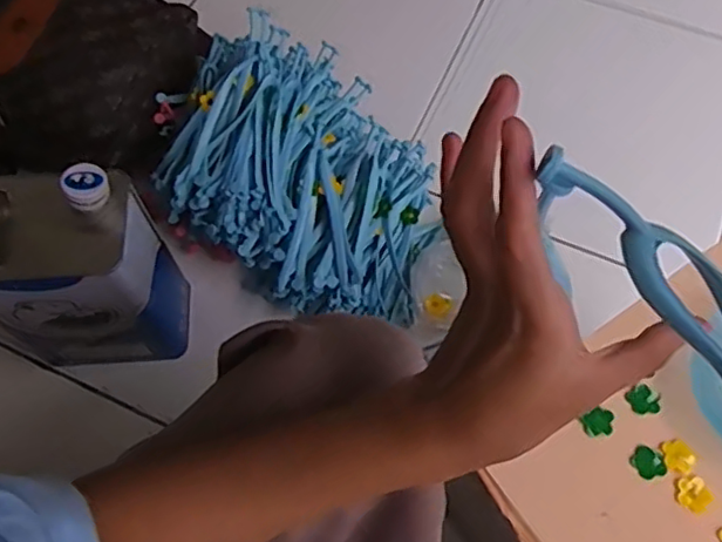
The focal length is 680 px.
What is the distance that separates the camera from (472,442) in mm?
293

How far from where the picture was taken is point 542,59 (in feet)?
3.142

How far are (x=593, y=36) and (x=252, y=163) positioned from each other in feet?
1.795

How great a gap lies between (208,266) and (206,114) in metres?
0.186

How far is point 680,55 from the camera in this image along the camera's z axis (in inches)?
37.49

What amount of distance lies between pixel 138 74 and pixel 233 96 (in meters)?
0.142

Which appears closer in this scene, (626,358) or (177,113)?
(626,358)

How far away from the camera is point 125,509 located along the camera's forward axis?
0.326m

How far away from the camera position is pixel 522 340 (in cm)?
26.0

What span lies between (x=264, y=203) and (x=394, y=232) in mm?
155

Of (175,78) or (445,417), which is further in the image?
(175,78)

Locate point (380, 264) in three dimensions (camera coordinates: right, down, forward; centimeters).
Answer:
(2.2, -0.7, 77.9)

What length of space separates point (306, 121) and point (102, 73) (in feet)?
0.795

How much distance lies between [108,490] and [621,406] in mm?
363

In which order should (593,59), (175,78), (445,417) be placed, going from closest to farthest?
(445,417) → (175,78) → (593,59)

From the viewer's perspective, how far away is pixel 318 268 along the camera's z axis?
2.407ft

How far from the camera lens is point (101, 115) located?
0.756m

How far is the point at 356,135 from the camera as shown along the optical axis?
0.796 meters

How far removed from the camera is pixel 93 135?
757 mm

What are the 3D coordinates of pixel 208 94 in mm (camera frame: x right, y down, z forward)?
(-166, -191, 735)

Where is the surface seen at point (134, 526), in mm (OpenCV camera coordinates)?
(-108, 121, 321)

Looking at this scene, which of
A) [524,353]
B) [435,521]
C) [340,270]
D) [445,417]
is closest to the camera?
[524,353]

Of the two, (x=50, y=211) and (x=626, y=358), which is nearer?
(x=626, y=358)
